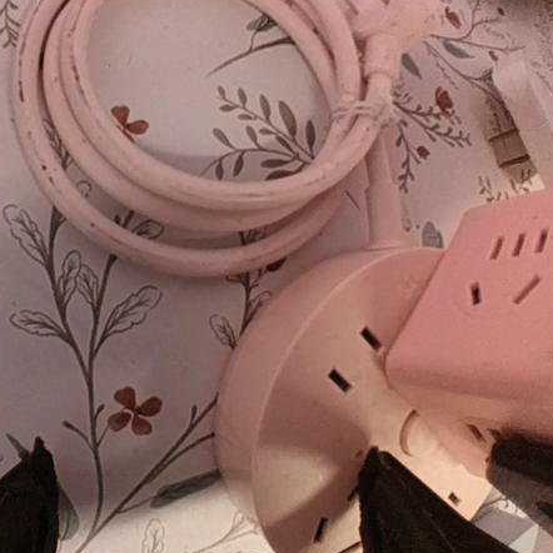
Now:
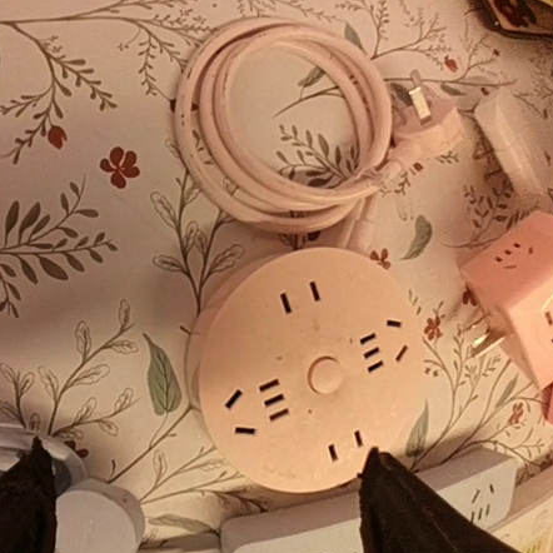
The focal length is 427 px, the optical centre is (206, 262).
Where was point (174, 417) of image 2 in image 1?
[72, 546]
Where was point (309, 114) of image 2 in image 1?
[261, 73]
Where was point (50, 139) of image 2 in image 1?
out of view
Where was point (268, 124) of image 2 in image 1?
[200, 86]
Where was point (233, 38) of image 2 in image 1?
out of view
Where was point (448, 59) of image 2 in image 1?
[449, 11]
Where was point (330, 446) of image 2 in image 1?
out of view
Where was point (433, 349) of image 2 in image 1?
hidden
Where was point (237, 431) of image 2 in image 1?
out of view
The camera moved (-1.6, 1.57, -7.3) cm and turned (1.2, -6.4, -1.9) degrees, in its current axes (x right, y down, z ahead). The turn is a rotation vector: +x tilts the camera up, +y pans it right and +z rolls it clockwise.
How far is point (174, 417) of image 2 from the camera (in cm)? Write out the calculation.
In image 1: (72, 546)
Lens distortion: too large to triangulate
Estimated depth ≈ 17.4 cm
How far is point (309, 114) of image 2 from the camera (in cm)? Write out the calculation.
In image 1: (261, 73)
Lens distortion: too large to triangulate
Estimated depth ≈ 19.4 cm
